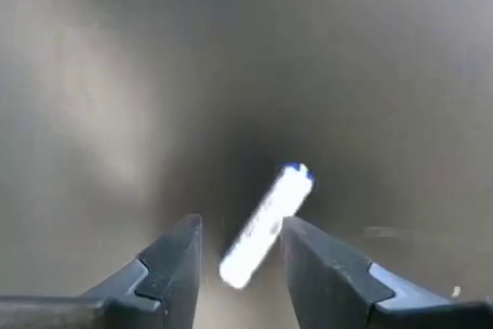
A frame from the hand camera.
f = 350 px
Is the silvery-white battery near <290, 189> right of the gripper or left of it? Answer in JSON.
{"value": "right"}

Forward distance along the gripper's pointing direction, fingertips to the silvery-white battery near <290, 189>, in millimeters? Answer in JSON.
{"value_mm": 6}

